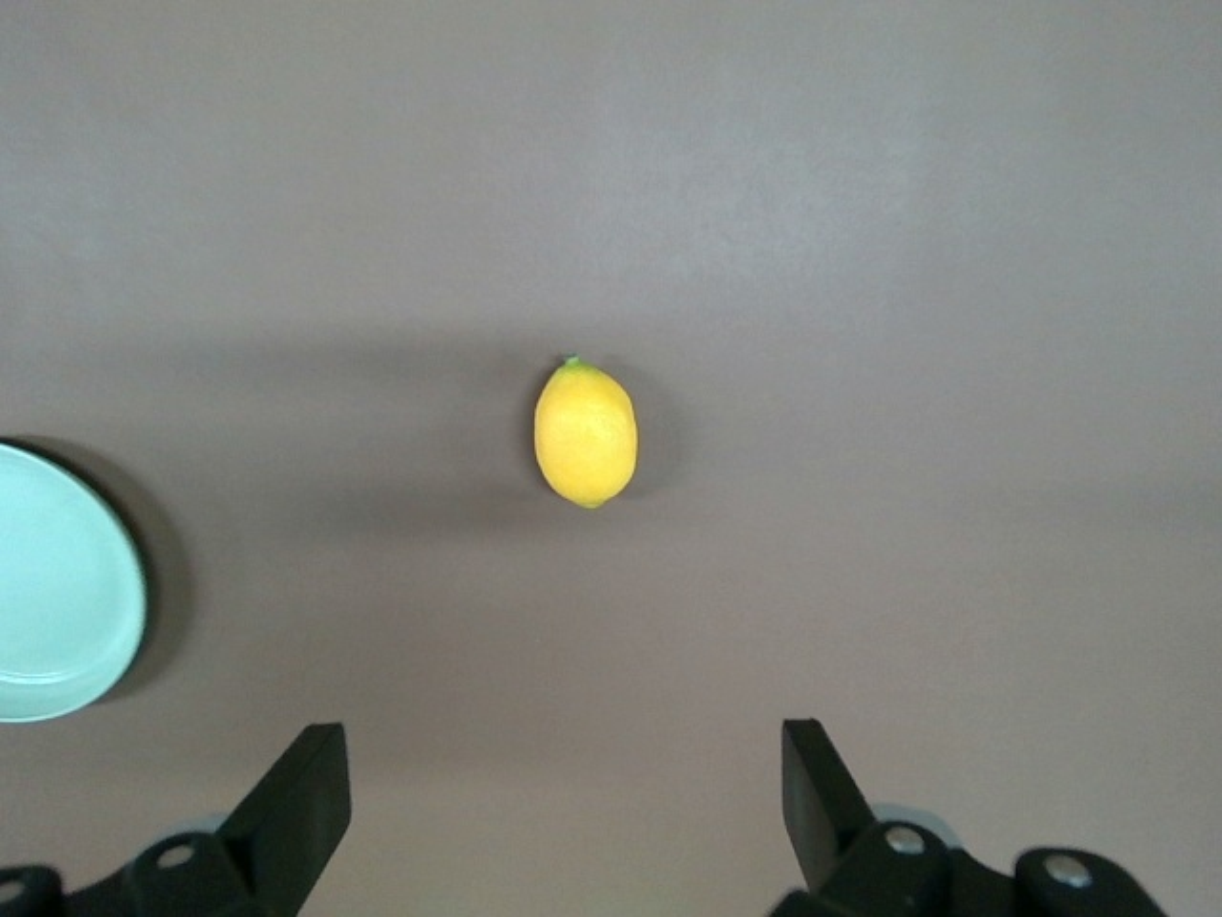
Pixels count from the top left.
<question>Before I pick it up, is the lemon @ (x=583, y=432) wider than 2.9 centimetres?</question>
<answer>yes</answer>
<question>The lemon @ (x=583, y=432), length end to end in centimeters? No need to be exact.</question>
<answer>8 centimetres</answer>
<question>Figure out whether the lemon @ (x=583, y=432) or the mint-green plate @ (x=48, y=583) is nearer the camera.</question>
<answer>the lemon</answer>
